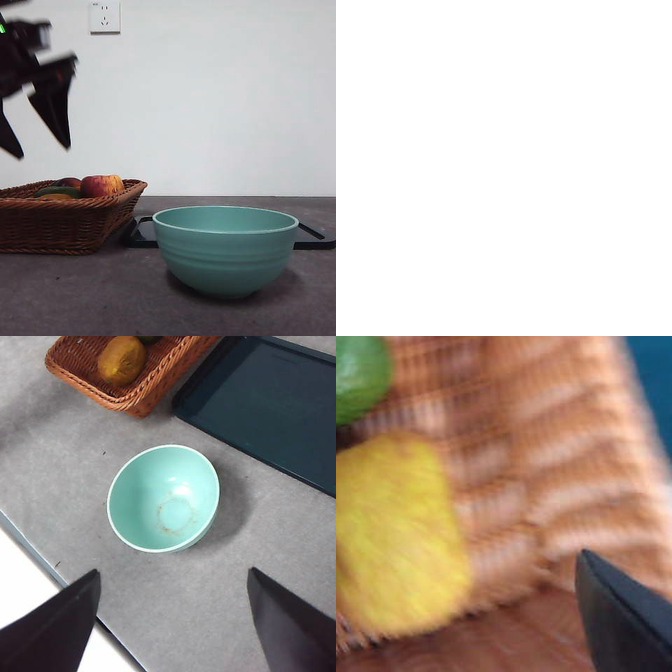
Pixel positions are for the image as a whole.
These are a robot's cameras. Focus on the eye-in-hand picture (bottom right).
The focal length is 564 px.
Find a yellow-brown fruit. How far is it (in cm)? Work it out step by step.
Location: (392, 533)
Opposite edges: (363, 442), (415, 634)
Size in the image = √((415 − 363)² + (634 − 442)²) = 199 px
Physical size ≈ 6.7 cm
Distance = focal length × physical size / size in the image = 564 × 6.7 / 199 = 19.0 cm
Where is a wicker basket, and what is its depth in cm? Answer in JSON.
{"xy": [522, 421], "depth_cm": 24.0}
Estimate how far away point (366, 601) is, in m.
0.19
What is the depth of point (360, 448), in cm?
19.4
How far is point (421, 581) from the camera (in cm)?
18.7
